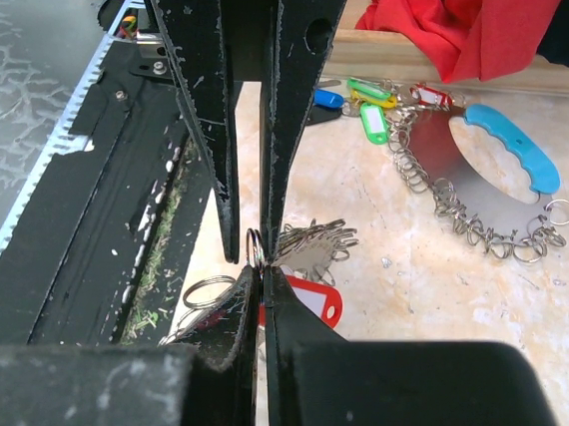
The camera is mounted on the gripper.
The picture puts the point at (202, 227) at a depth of 34 cm.
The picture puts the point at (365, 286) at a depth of 32 cm.
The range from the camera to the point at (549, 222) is 35 cm.
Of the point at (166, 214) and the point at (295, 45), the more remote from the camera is the point at (166, 214).
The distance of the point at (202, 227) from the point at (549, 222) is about 31 cm.
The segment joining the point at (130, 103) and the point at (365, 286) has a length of 29 cm.
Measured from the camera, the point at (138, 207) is 35 cm away.
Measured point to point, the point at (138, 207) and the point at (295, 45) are 28 cm apart.
